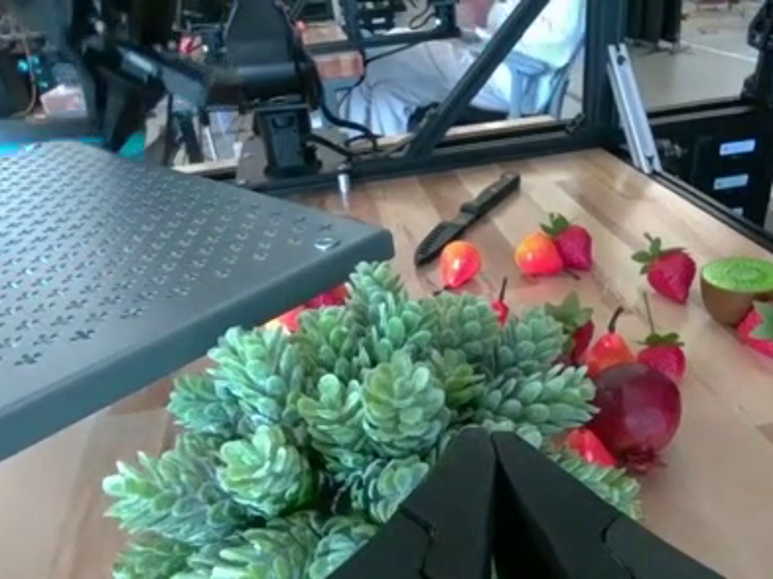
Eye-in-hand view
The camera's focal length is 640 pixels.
Would the part of the perforated metal stand seen at (26, 278) survive a crop that discards the right half of the image?
yes
For someone facing the lens head-on, which arm, right or left, could reach the perforated metal stand seen at (26, 278) without crossing their body?
right
